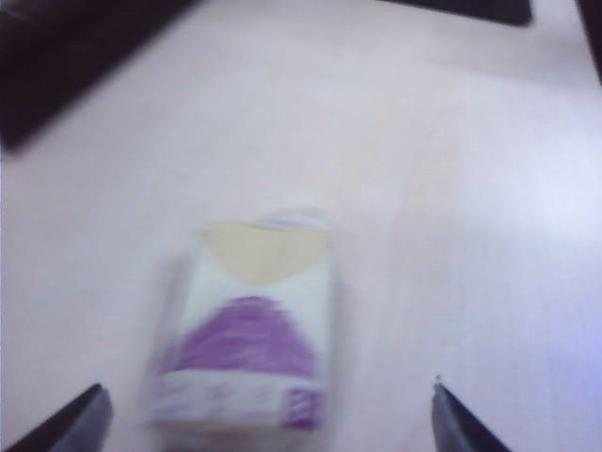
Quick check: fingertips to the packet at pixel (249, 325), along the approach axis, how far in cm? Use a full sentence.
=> For the fingertips to be even with the packet at pixel (249, 325), the arm must advance 3.9 cm.
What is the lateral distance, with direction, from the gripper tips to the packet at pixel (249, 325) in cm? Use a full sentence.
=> To line the gripper up with the packet at pixel (249, 325), it needs to move 1.0 cm to the left.
